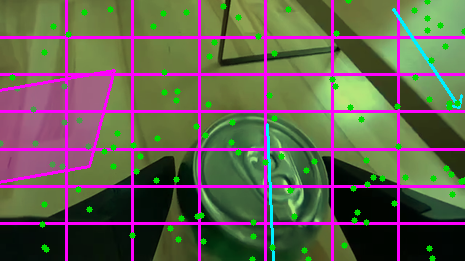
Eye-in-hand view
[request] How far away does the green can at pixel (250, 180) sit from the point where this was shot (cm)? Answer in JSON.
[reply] {"value_cm": 8.4}
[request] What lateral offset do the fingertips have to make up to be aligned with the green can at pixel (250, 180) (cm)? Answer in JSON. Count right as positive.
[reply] {"right_cm": -0.4}
